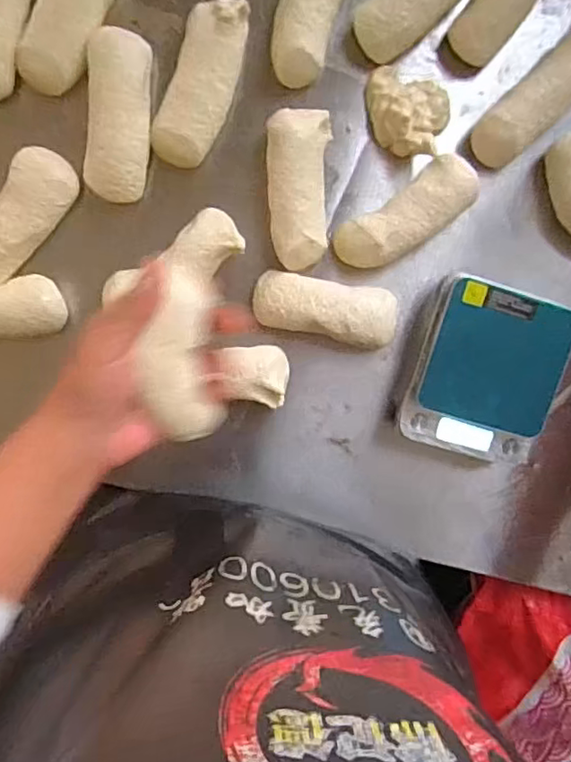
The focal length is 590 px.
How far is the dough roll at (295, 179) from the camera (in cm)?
42.9
